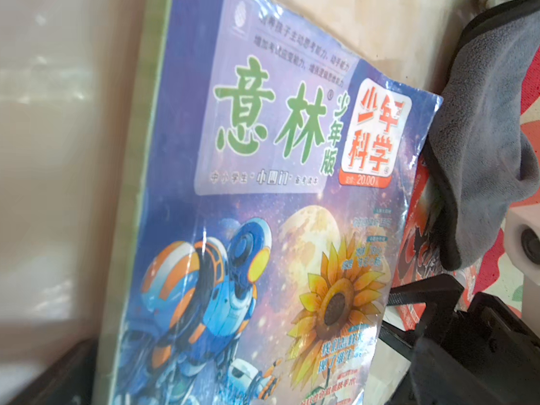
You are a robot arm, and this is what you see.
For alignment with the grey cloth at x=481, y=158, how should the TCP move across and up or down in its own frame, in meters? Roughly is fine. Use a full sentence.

The alignment correction needed for the grey cloth at x=481, y=158 in the end effector's frame is 0.23 m to the right and 0.05 m down.

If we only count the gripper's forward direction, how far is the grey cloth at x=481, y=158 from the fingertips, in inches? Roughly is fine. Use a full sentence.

Moving straight along its axis, the tool tip reaches the level of the grey cloth at x=481, y=158 after 9 in.

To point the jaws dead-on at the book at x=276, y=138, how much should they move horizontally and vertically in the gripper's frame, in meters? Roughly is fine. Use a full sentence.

To center the book at x=276, y=138 on the tool axis, the gripper moves 0.01 m to the right and 0.05 m up.

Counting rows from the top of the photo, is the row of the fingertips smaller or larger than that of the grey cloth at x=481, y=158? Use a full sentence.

The row number is larger for the fingertips.

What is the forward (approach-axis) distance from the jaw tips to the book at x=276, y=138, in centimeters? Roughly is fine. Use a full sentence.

Along the tool axis, the book at x=276, y=138 sits beyond the tool tip by 4 cm.

